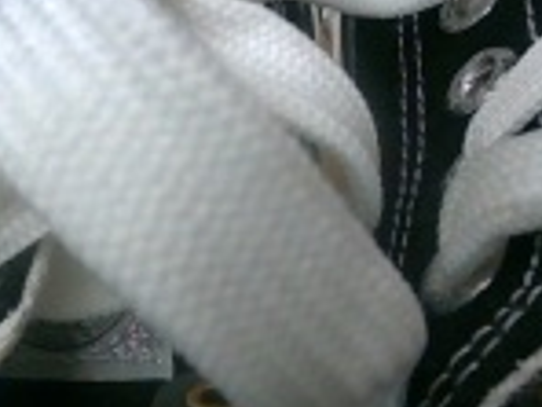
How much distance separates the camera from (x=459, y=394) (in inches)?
3.10

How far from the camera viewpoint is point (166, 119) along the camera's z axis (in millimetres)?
61

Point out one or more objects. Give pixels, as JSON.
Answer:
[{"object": "white laces", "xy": [192, 166]}]

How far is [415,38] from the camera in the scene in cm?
11.3

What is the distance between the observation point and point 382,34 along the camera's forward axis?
115mm
